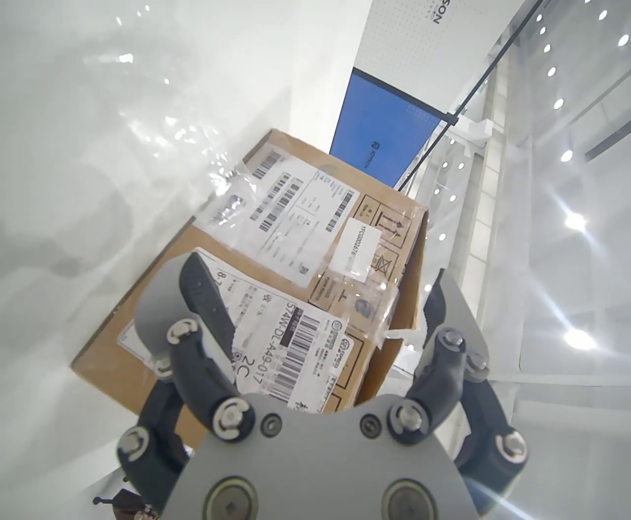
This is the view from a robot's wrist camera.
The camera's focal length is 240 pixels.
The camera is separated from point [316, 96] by eleven inches.
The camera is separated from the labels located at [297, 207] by seven inches.
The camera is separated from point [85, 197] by four inches.
